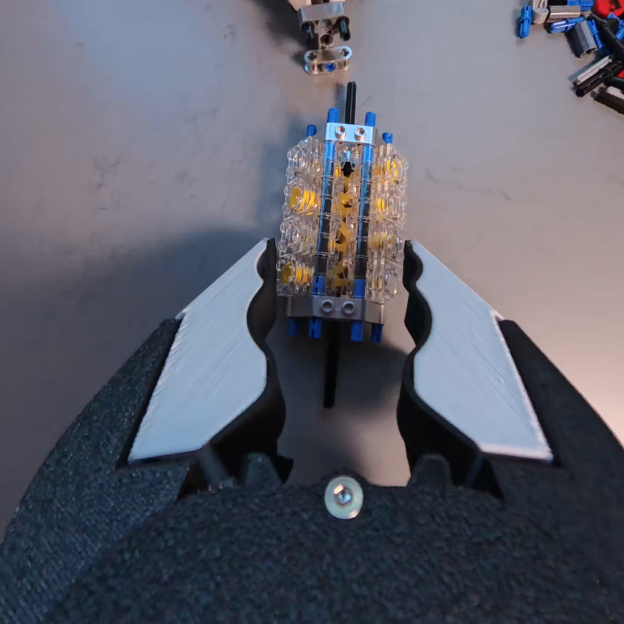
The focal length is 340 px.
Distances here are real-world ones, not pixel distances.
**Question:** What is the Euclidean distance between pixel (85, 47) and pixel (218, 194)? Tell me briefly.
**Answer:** Between pixel (85, 47) and pixel (218, 194), the distance is 0.105 metres.

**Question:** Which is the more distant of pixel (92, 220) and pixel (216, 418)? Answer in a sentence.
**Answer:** Of pixel (92, 220) and pixel (216, 418), the one sitting further away is pixel (92, 220).

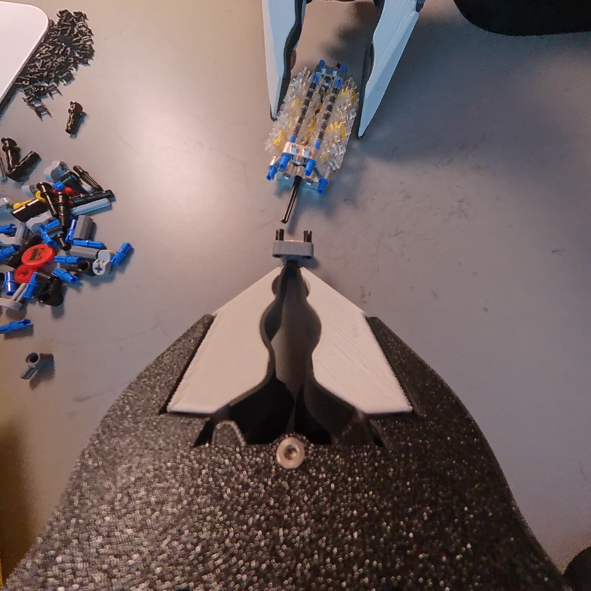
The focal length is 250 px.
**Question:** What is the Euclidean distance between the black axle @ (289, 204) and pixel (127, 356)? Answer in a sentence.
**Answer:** Between the black axle @ (289, 204) and pixel (127, 356), the distance is 0.133 metres.

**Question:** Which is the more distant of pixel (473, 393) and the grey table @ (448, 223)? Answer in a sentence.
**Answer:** Of pixel (473, 393) and the grey table @ (448, 223), the one sitting further away is the grey table @ (448, 223).

